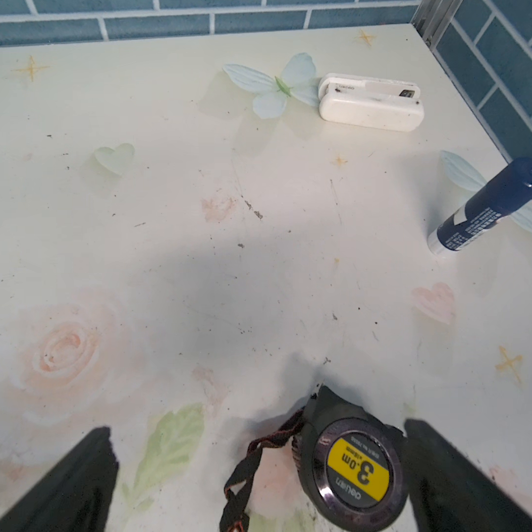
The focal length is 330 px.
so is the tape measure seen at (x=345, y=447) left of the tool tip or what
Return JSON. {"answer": false}
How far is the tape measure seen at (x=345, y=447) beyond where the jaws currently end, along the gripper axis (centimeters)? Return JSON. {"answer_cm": 5.8}
